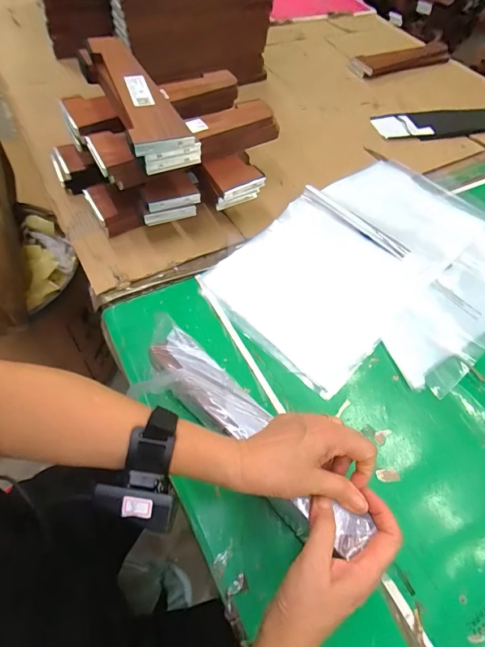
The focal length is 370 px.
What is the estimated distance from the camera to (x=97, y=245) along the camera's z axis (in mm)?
612

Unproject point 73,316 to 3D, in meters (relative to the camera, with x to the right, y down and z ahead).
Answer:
(-0.381, -0.015, 0.844)

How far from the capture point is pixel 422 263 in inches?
24.60

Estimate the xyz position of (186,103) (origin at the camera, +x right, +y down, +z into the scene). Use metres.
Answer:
(-0.095, -0.375, 0.640)

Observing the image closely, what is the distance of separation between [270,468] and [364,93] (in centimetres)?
94.4

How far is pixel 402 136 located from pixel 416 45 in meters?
0.45

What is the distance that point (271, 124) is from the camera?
618mm

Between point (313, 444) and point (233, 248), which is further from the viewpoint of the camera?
point (233, 248)

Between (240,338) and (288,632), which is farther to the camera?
(240,338)

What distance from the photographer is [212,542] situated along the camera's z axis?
395 mm

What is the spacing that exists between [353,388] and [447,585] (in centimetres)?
22.6

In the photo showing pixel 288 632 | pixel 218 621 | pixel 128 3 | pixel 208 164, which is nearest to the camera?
pixel 288 632

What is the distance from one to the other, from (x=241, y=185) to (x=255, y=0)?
0.48 meters

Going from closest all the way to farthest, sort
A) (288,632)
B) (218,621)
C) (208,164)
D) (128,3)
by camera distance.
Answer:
(288,632) < (218,621) < (208,164) < (128,3)

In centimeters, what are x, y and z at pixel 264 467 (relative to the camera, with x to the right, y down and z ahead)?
(1.9, 12.3, 32.0)

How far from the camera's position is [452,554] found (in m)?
0.40

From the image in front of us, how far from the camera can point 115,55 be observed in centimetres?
59.0

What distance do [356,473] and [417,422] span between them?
179 millimetres

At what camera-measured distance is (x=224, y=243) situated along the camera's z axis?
63.0 cm

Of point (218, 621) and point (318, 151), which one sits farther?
point (318, 151)

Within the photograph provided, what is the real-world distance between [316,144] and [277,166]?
0.439 ft

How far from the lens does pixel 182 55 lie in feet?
2.70

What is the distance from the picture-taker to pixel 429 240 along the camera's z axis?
658 mm
